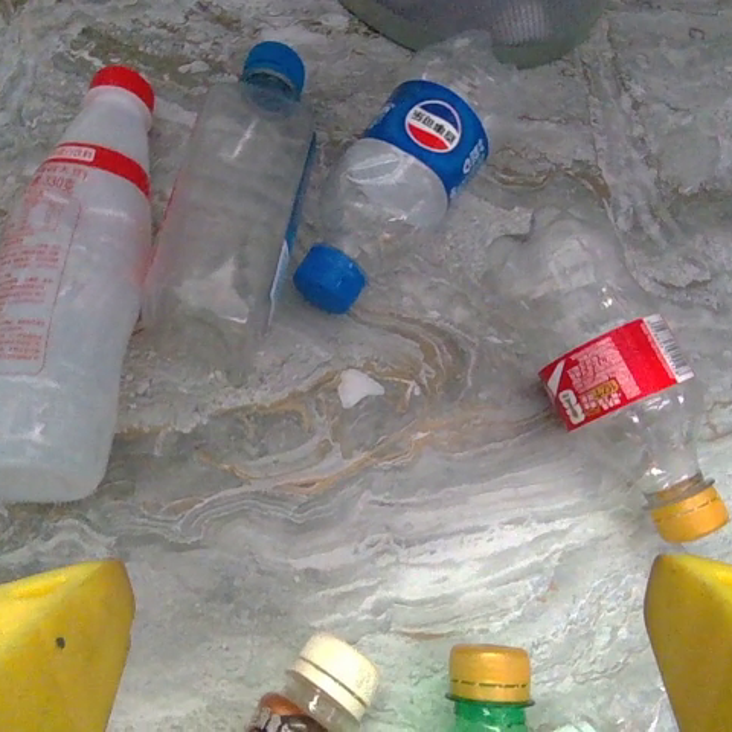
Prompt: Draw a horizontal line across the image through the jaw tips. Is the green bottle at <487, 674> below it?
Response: Yes

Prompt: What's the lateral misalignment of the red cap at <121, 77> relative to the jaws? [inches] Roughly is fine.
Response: left: 5

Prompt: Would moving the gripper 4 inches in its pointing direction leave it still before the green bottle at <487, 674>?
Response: No

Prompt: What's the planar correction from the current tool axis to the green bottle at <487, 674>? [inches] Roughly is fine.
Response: right: 1; down: 5

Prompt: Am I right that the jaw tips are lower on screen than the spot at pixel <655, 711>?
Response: No

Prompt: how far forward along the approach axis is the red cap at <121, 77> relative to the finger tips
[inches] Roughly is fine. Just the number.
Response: 10

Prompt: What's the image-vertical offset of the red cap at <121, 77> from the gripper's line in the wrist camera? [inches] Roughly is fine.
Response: up: 3

